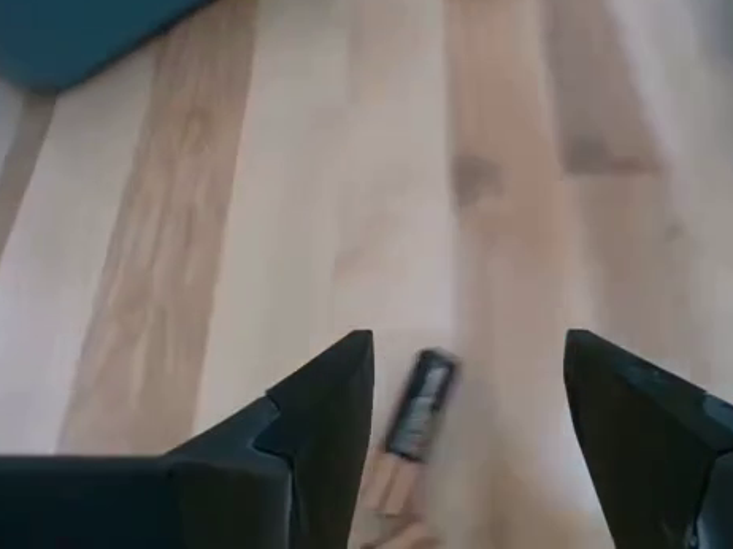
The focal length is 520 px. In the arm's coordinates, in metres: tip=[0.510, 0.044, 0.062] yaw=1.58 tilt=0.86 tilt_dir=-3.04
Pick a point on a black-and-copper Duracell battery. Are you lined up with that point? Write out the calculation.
Black-and-copper Duracell battery: pixel (402, 459)
Spot straight below the gripper: (470, 412)
Error right in the picture ≈ -0.021 m
Error up in the picture ≈ -0.014 m
Picture right, in the arm's axes = (cos(yaw), sin(yaw)) = (cos(1.58), sin(1.58)) = (-0.009, 1.000)
Picture up, in the arm's axes = (-sin(yaw), cos(yaw)) = (-1.000, -0.009)
Move = error right × picture right + error up × picture up = -0.021 × (-0.009, 1.000) + (-0.014) × (-1.000, -0.009) = (0.014, -0.021) m
New position = tip + move = (0.510, 0.044) + (0.014, -0.021) = (0.524, 0.023) m
Length of the move = √(0.014² + (-0.021)²) = 0.025 m
Lined up (within 0.02 m)? 0.025 ≥ 0.02, so no
